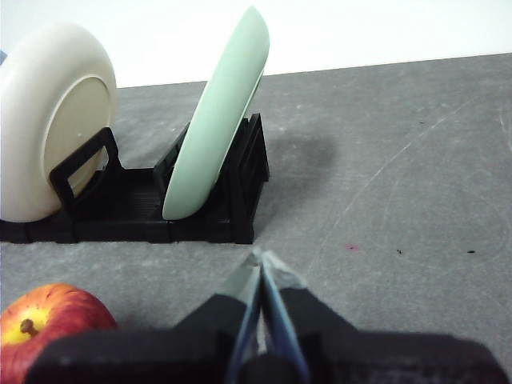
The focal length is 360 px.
How far must the jaws travel forward to reach the level of the apple located at [54, 311]?
=> 4.8 cm.
Right or left: which way to slide the gripper toward the apple located at [54, 311]?
=> Left.
the plate located at [228, 94] less than 6 cm from the end effector fingertips
=> No.
What's the image-vertical offset of the apple located at [54, 311] from the gripper's line in the wrist camera?
=> Down 6.3 cm.
